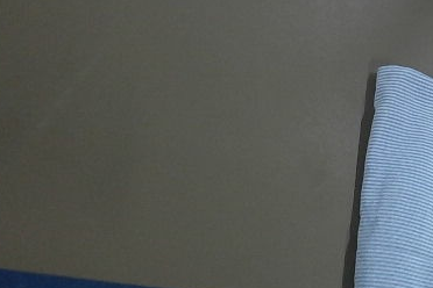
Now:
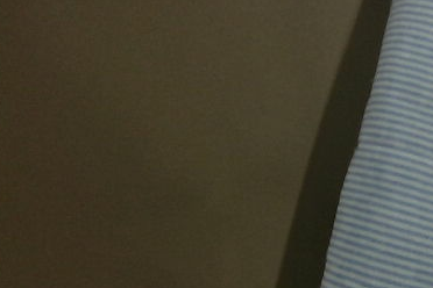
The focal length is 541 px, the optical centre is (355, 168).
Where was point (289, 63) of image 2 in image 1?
out of view
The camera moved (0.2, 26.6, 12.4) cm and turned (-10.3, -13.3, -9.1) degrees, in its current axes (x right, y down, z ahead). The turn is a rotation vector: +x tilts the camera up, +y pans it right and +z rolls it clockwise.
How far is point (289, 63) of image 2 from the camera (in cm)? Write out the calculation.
Same point in image 1: out of view, so can't triangulate
Estimated depth ≈ 18.2 cm
